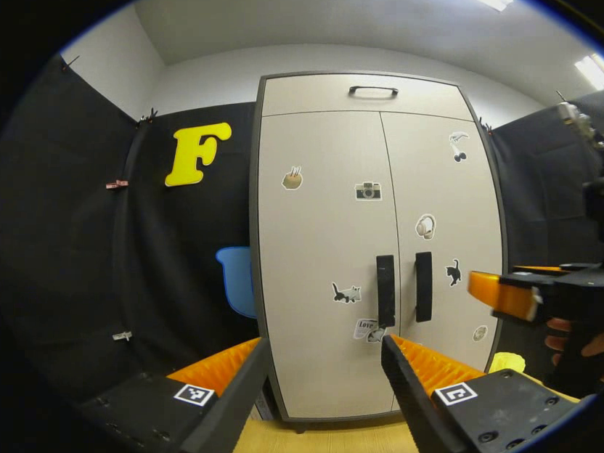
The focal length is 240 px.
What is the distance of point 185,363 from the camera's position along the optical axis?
29.00 inches

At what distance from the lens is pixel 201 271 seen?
789mm

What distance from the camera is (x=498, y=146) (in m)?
0.869

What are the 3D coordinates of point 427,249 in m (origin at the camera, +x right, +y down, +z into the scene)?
(0.236, 0.048, 0.396)

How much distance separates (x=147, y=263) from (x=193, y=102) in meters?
0.841

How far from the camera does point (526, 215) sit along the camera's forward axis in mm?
701

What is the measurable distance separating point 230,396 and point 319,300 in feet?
1.137

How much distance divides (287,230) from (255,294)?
0.481 feet

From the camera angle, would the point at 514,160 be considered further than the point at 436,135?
Yes

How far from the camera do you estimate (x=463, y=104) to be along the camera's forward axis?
1.344 feet

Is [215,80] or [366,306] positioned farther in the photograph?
[215,80]

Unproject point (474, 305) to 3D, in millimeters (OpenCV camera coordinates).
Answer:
(362, 192, 375)

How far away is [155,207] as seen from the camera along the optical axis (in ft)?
2.600

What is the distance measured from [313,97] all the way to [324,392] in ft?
2.440

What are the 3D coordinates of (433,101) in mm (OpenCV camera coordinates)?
(300, -346, 422)

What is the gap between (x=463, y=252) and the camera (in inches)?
15.25

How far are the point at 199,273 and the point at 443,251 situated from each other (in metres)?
0.774

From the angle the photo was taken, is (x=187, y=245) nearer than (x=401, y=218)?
No

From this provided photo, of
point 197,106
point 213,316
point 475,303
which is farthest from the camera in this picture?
point 197,106

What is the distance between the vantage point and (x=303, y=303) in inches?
16.07

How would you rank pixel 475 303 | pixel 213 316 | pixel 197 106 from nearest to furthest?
pixel 475 303, pixel 213 316, pixel 197 106

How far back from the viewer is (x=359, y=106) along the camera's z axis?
0.440 metres

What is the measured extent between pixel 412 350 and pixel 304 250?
31.3cm
